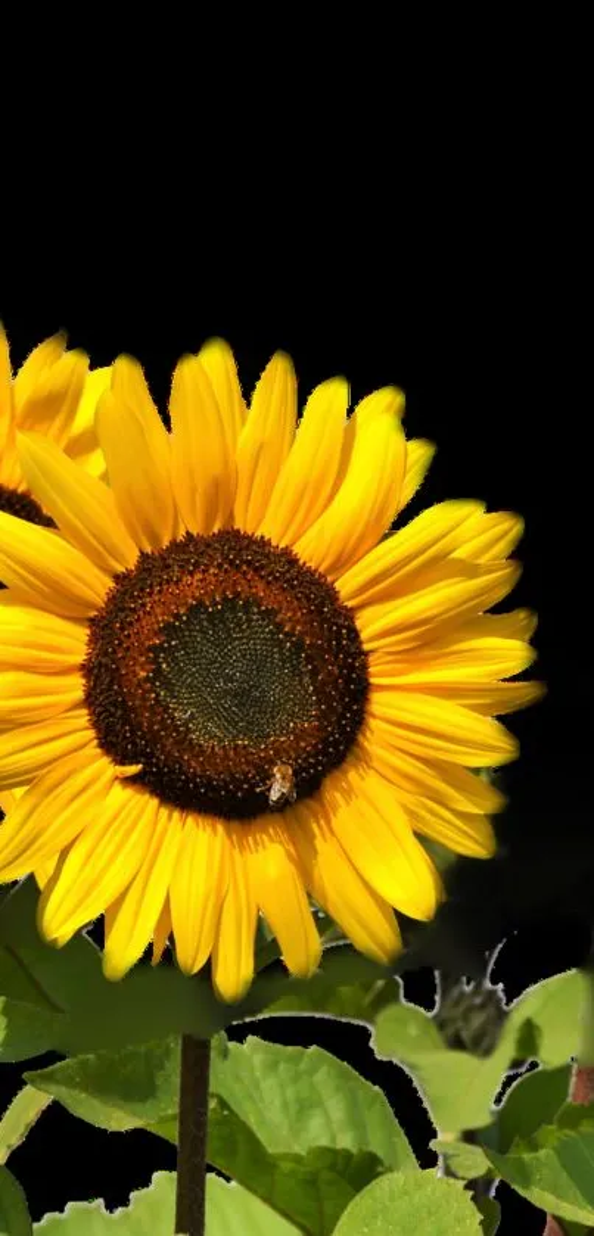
true width of the dark brown disc florets seen at (x=224, y=673) ... 85 millimetres
width of the yellow petal seen at (x=361, y=489) in scene ... 18 millimetres
length estimate for the yellow petal seen at (x=361, y=489) ... 59 millimetres
